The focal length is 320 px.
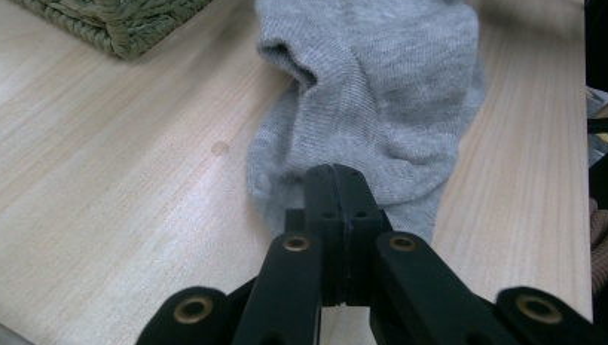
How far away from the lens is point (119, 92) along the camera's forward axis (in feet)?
0.39

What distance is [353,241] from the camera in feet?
0.20

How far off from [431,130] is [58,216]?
0.13 metres

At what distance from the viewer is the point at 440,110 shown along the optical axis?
0.12m

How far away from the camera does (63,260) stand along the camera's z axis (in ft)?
0.29

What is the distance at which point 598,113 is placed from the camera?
1.20 meters

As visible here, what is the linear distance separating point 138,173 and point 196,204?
0.073 feet

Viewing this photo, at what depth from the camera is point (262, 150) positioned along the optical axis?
0.357 ft

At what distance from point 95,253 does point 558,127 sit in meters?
0.21

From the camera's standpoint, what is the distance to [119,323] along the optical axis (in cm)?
8.6

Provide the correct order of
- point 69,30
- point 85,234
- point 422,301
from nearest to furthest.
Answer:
point 422,301, point 85,234, point 69,30

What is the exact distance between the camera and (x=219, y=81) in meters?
0.13

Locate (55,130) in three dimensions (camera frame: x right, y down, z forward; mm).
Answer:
(-84, -14, 107)

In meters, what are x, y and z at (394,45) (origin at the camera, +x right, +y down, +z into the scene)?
(0.033, -0.047, 0.118)

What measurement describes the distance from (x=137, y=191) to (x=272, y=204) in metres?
0.04

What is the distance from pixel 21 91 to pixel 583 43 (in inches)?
12.33

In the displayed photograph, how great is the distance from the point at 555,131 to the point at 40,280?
22.3 centimetres

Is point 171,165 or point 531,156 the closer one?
point 171,165

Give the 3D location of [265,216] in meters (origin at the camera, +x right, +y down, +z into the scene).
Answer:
(-0.012, 0.014, 0.101)

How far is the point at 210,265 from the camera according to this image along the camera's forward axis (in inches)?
3.85

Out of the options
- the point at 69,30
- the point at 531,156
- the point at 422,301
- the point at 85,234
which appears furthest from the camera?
the point at 531,156

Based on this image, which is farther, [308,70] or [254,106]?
[254,106]

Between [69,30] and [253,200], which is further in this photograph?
[69,30]
